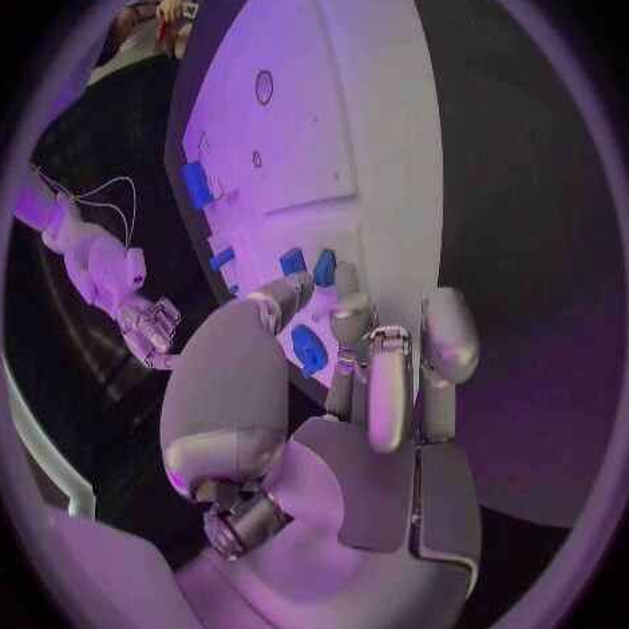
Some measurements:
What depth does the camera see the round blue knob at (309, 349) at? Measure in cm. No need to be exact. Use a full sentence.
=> The z-distance from the camera to the round blue knob at (309, 349) is 24 centimeters.
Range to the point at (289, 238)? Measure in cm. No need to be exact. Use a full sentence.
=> In this image, the depth of the point at (289, 238) is roughly 17 centimeters.
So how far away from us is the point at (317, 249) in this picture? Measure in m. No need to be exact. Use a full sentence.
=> The point at (317, 249) is at a depth of 0.15 meters.
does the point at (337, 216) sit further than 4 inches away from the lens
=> yes
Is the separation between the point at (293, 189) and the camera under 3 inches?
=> no
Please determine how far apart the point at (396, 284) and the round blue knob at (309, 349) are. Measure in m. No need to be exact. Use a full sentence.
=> A string stretched from the point at (396, 284) to the round blue knob at (309, 349) would measure 0.14 meters.
